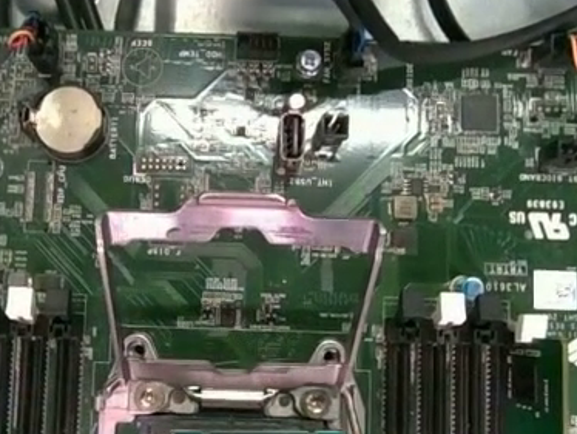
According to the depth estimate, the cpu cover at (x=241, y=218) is thirteen centimetres from the camera.
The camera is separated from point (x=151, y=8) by twenty-one centimetres.
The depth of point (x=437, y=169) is nineteen centimetres.
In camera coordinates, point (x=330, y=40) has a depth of nineteen centimetres.
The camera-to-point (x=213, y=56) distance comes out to nineteen centimetres.
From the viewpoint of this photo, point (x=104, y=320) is seventeen centimetres away.
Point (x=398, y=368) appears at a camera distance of eighteen centimetres.
